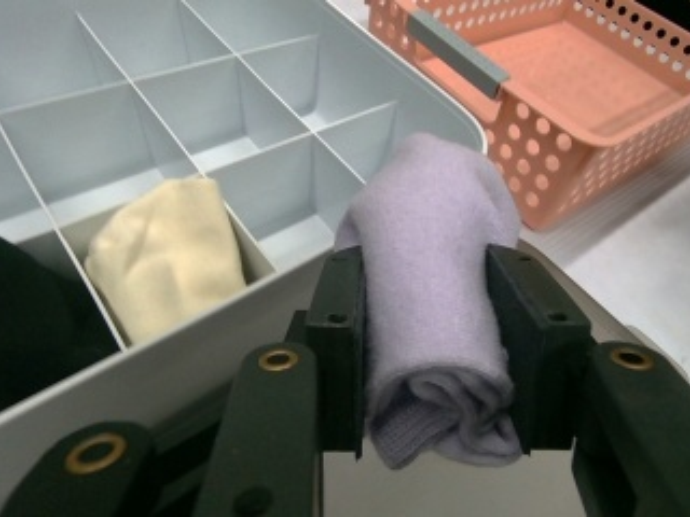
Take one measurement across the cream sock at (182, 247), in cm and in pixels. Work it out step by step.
Real size ≈ 5.5 cm
Endpoints: (100, 293), (228, 222)
Apparent size = √((228 - 100)² + (293 - 222)²) = 146 px
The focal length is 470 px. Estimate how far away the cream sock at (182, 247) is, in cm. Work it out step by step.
Depth = focal length · real size / apparent size = 470 · 5.5 / 146 = 17.7 cm
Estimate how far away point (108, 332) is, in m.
0.170
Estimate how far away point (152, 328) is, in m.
0.168
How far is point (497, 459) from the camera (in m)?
0.088
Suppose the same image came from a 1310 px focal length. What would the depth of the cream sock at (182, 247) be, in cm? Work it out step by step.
Depth = focal length · real size / apparent size = 1310 · 5.5 / 146 = 49.3 cm
